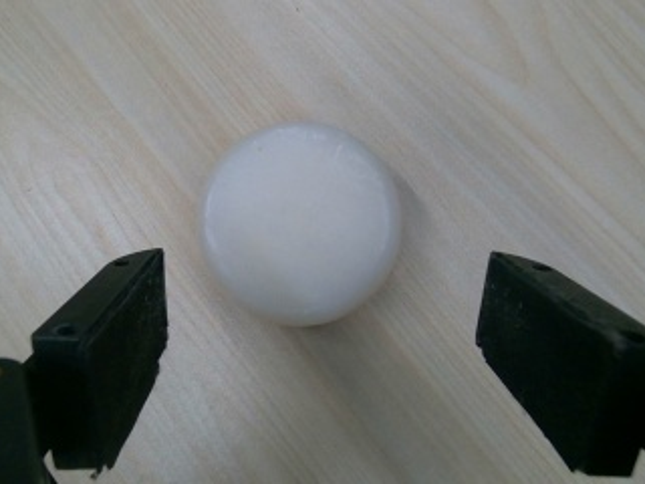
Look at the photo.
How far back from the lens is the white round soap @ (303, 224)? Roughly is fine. 5in
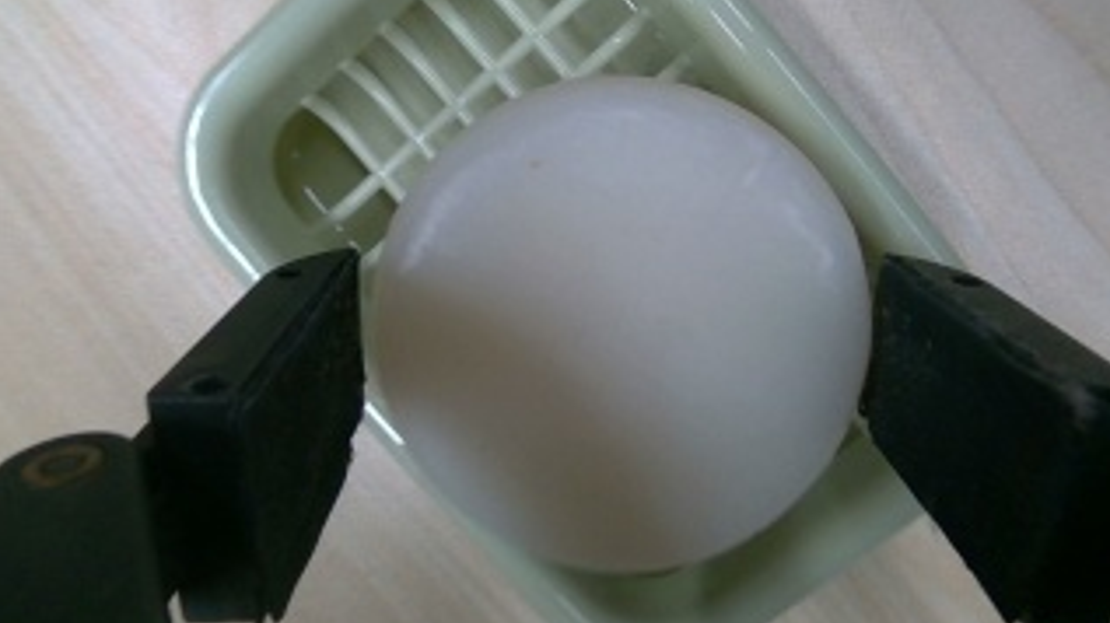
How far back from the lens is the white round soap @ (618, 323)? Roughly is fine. 3in
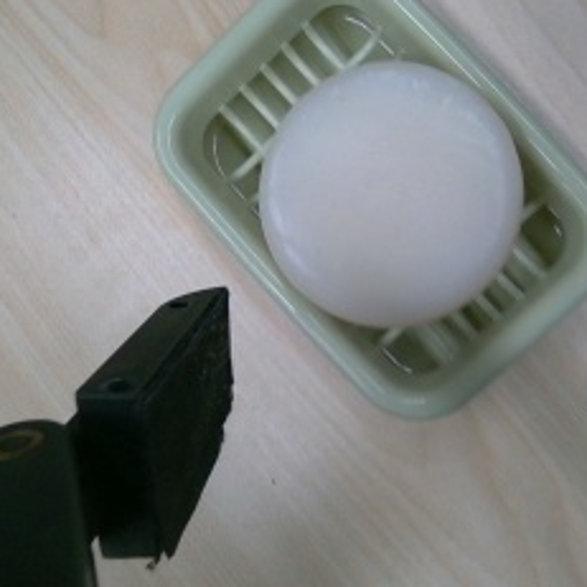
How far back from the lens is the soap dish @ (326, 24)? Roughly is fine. 6in
